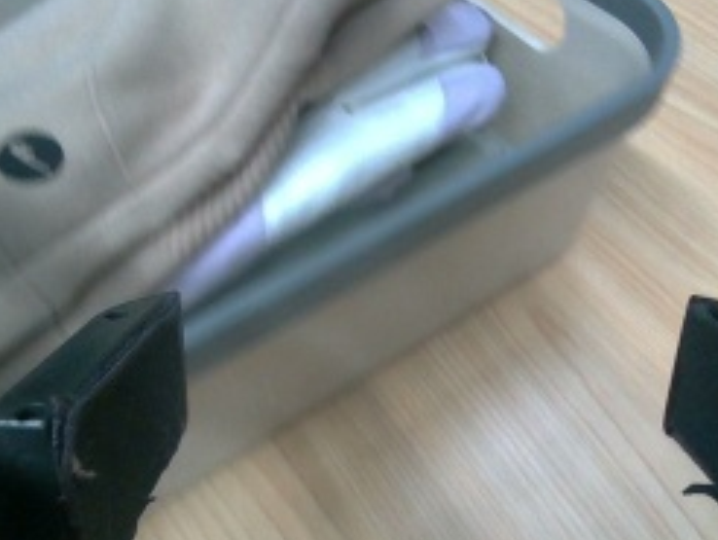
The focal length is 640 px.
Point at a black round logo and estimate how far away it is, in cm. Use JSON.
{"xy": [27, 156], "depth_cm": 16.0}
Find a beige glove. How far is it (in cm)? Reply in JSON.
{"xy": [71, 159], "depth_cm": 16.2}
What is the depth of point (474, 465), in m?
0.206
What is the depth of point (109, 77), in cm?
16.6
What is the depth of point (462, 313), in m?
0.229
